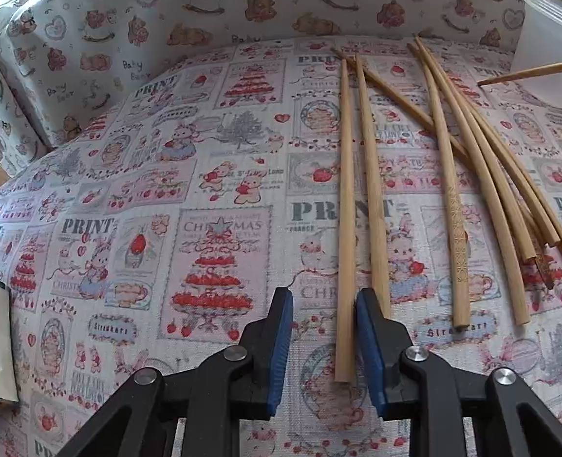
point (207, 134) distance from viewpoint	7.8 inches.
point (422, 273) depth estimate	5.1 inches.
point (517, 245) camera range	4.8 inches.
